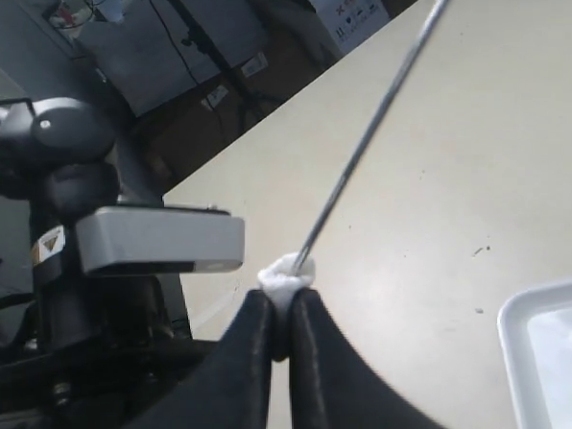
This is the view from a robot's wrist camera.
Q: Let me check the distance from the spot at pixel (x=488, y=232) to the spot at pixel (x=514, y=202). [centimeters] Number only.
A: 4.1
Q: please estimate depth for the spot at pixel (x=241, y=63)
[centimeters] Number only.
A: 187.0
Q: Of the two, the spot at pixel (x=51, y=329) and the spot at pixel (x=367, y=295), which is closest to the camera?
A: spot at pixel (x=51, y=329)
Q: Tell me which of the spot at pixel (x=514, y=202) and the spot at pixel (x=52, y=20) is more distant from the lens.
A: spot at pixel (x=52, y=20)
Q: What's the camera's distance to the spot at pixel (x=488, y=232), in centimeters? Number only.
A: 44.3
